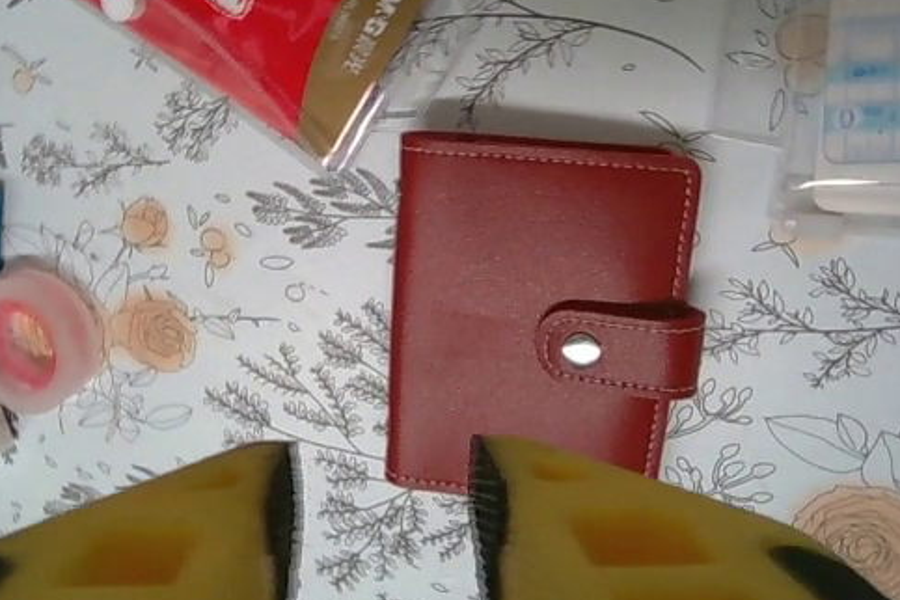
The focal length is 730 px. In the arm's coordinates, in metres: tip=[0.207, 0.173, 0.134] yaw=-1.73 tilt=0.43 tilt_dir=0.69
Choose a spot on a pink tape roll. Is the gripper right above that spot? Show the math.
Pink tape roll: at (32, 349)
Spot straight below the gripper: (511, 264)
Offset right in the image ≈ -0.177 m
Offset up in the image ≈ -0.047 m
Image right, in the arm's axes = (cos(yaw), sin(yaw)) = (cos(-1.73), sin(-1.73)) = (-0.159, -0.987)
Image up, in the arm's axes = (-sin(yaw), cos(yaw)) = (0.987, -0.159)
Move = offset right * image right + offset up * image up = -0.177 * (-0.159, -0.987) + (-0.047) * (0.987, -0.159) = (-0.018, 0.182) m
Target = tip + move = (0.207, 0.173) + (-0.018, 0.182) = (0.189, 0.355) m
Distance to move = sqrt((-0.018)^2 + 0.182^2) = 0.183 m
Lined up (within 0.02 m)? 0.183 >= 0.02, so no
